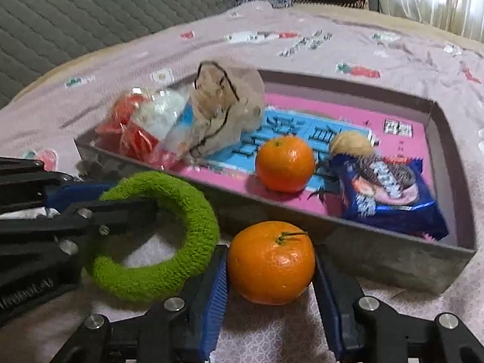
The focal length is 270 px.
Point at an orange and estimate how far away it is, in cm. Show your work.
Pixel: (271, 257)
Opposite edges: (227, 262), (314, 262)
Span in pixels = 314 - 227 = 87 px
Actual span ≈ 3.5 cm
Depth = focal length × actual span / span in pixels = 270 × 3.5 / 87 = 10.9 cm
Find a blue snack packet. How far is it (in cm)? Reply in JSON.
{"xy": [384, 193], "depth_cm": 14.0}
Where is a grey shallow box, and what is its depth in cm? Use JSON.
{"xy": [372, 253], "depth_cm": 12.2}
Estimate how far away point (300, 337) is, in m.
0.113
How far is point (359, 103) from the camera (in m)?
0.295
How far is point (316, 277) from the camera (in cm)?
10.4
